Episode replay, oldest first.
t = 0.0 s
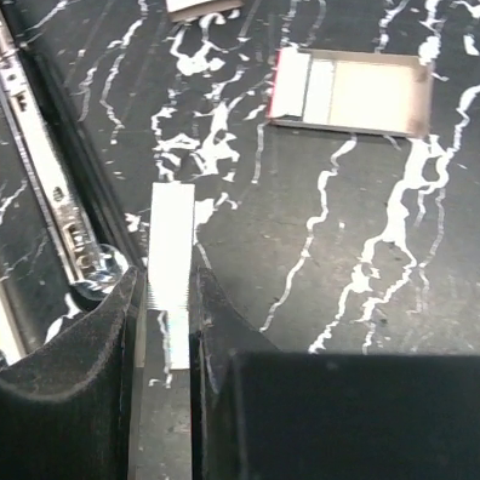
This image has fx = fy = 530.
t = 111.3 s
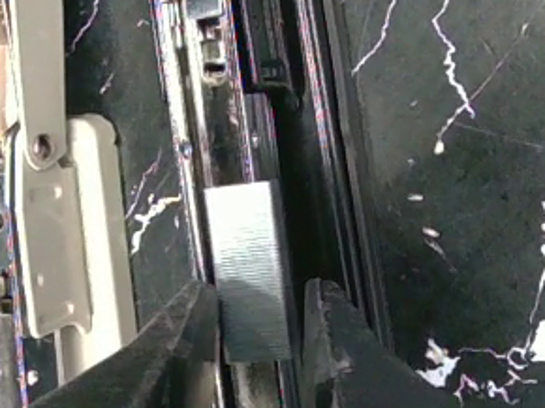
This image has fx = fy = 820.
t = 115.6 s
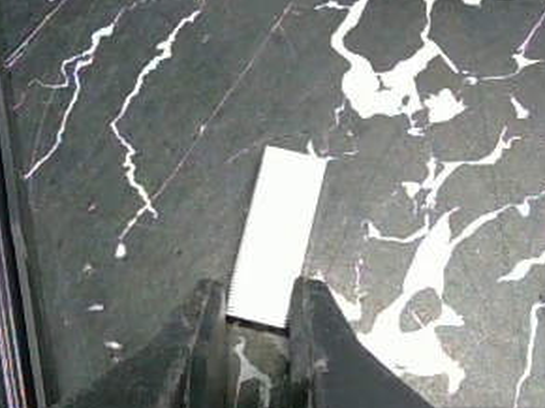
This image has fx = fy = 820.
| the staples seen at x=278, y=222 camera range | 15.7 centimetres |
